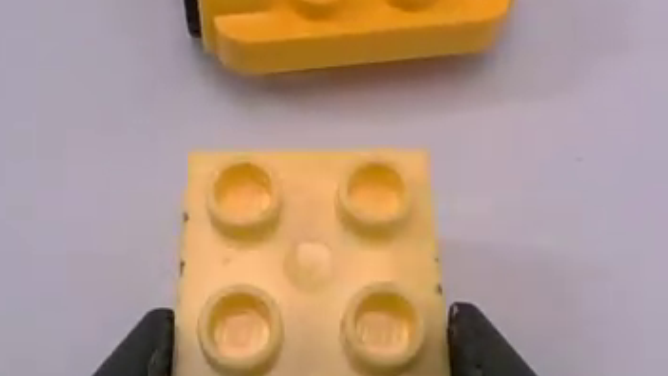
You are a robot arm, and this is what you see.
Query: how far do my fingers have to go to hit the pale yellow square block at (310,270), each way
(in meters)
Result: 0.001 to the left, 0.011 up, 0.003 forward
